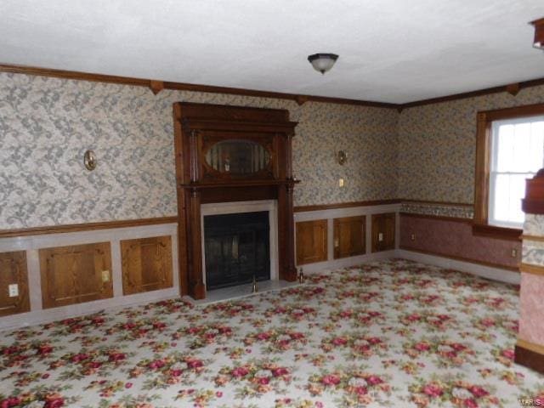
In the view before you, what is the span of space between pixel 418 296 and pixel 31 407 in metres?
3.86

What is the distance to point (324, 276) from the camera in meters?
5.73

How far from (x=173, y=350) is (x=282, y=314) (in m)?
1.23

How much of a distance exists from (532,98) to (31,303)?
19.6 feet

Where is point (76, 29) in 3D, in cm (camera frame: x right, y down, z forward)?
(-135, -121, 288)

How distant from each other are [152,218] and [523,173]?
451cm

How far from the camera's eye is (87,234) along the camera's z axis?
14.3 ft

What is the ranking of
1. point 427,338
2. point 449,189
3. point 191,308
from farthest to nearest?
point 449,189, point 191,308, point 427,338

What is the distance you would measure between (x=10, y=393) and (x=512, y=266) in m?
5.40

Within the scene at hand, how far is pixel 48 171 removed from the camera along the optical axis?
4117 mm

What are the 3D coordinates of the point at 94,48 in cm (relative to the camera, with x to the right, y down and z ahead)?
(-142, -124, 335)

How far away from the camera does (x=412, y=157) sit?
6574 mm

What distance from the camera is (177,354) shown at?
339cm

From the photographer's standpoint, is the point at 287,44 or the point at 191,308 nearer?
the point at 287,44

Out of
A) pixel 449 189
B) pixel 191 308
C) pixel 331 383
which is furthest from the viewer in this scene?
pixel 449 189

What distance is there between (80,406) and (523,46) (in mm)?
4316

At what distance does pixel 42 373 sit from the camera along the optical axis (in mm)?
3111

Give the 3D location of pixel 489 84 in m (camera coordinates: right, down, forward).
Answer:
(2.66, -1.47, 5.12)

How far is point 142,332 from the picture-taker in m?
3.87

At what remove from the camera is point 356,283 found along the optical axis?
5371mm

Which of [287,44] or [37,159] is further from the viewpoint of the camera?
[37,159]

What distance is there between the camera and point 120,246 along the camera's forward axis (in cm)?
454

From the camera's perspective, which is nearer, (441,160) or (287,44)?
(287,44)
